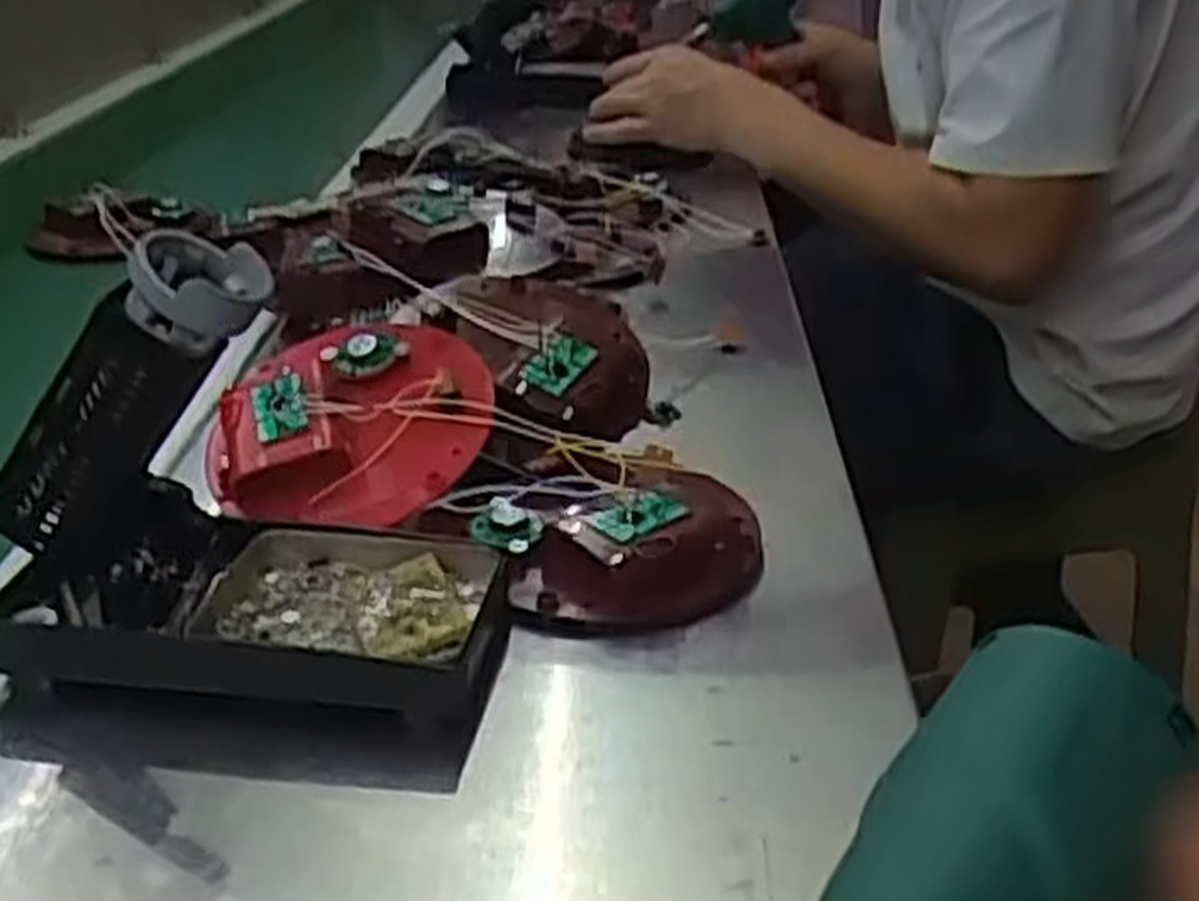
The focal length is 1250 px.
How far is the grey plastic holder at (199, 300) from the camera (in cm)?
37.3
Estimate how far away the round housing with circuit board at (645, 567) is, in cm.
47.4
